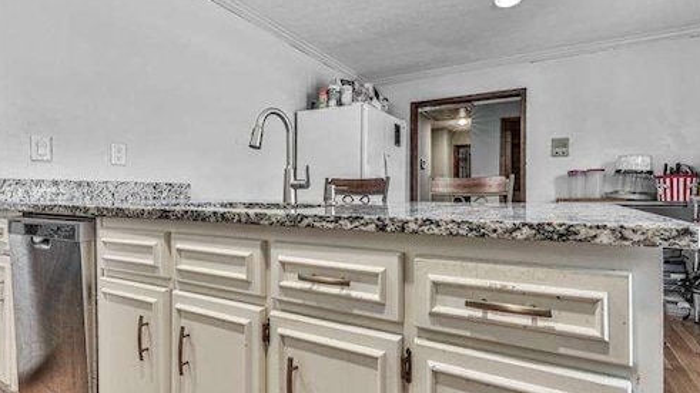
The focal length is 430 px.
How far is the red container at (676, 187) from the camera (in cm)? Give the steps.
Endpoints: (655, 187), (696, 187)
Actual size ≈ 31.9 cm
Size in pixels = 696 - 655 = 41 px
Depth = focal length * actual size / size in pixels = 430 * 31.9 / 41 = 334.6 cm
